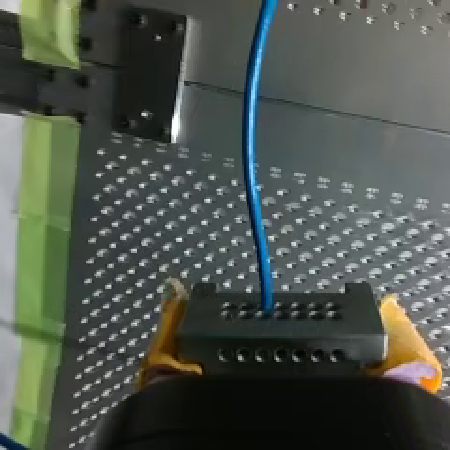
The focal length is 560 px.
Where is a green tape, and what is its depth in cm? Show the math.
Location: (45, 188)
Endpoints: (16, 279), (67, 283)
Apparent span = √((67 − 16)² + (283 − 279)²) = 51 px
Physical span ≈ 5.0 cm
Depth = focal length × physical span / apparent span = 560 × 5.0 / 51 = 54.9 cm
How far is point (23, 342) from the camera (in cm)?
55.2
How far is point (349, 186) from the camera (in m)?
0.451
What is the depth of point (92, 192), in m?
0.494
